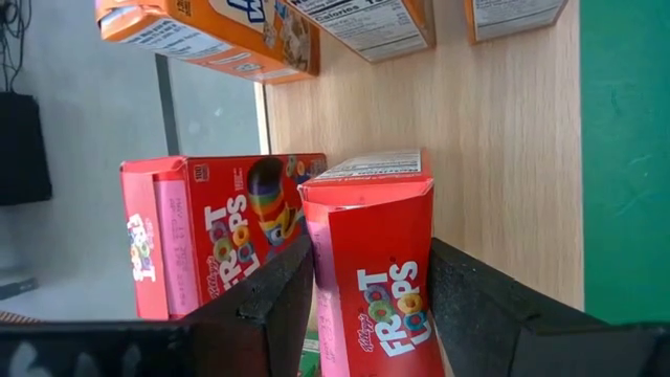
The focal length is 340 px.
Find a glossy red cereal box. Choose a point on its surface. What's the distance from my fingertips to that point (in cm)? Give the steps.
Where the fingertips would meet: pixel (369, 251), depth ≈ 11.0 cm
Glossy red cereal box: pixel (372, 263), depth ≈ 9.3 cm
Ahead = object depth − fingertip depth = 9.3 − 11.0 = -1.7 cm
Right of the fingertips ≈ -0.1 cm
Down from the fingertips ≈ 0.0 cm
Straight-line distance = √(ahead² + right² + down²) = √((-1.7)² + (-0.1)² + 0.0²) = 1.7 cm
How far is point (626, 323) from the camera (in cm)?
21.3
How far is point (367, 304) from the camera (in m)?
0.095
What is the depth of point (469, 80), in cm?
19.4
